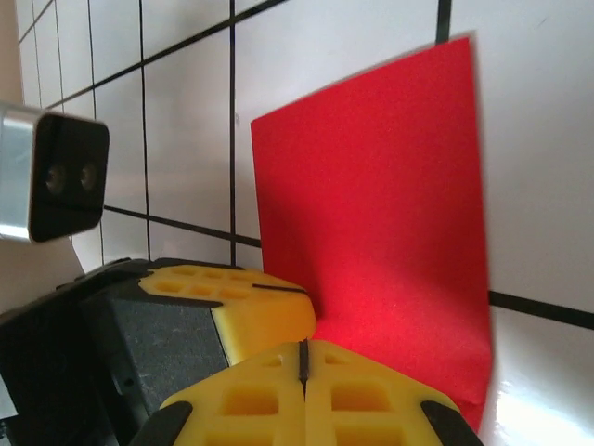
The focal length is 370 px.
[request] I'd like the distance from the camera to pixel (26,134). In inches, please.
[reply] 4 inches
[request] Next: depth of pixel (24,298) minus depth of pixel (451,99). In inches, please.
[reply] 1 inch
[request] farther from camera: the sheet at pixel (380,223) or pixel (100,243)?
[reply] pixel (100,243)
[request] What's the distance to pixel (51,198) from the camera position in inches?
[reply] 5 inches
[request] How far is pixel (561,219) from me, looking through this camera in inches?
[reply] 3 inches
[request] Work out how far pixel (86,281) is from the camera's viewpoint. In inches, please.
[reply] 5 inches
